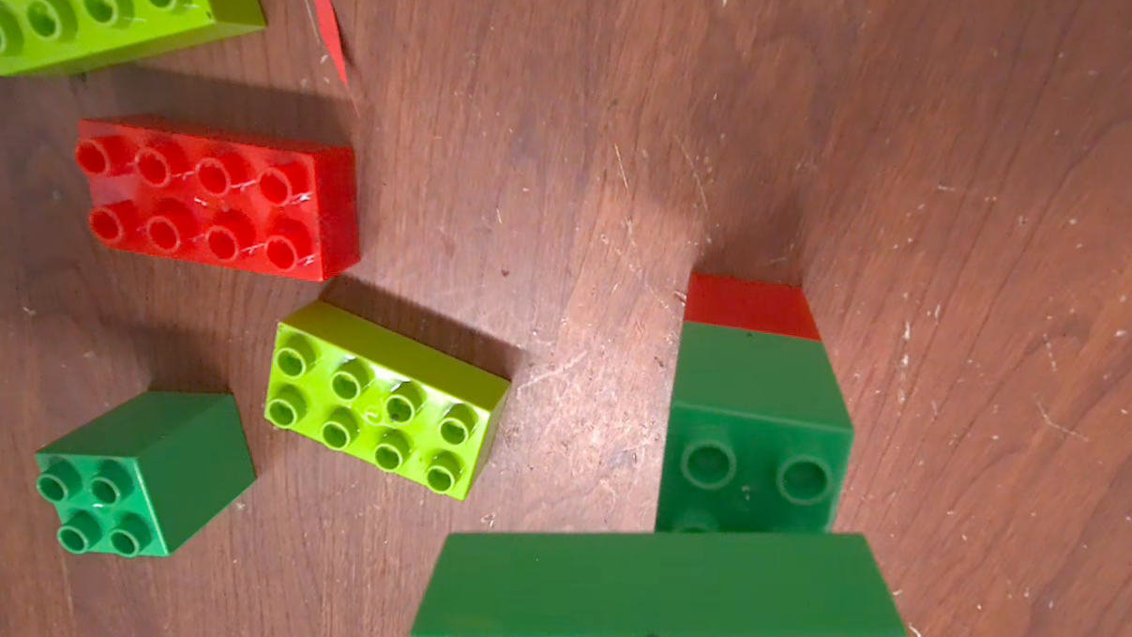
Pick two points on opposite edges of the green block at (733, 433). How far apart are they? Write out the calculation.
Physical span: about 3.1 cm
Edge pixels: (669, 424), (851, 450)
Span in pixels = sqrt((851 - 669)^2 + (450 - 424)^2) = 184 px
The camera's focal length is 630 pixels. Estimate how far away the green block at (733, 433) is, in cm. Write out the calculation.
Distance = focal length * physical span / span in pixels = 630 * 3.1 / 184 = 10.6 cm
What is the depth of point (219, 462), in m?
0.20
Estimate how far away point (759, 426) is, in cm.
10.6
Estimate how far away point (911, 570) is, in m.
0.21
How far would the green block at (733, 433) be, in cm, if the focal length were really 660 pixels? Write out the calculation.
Distance = focal length * physical span / span in pixels = 660 * 3.1 / 184 = 11.1 cm
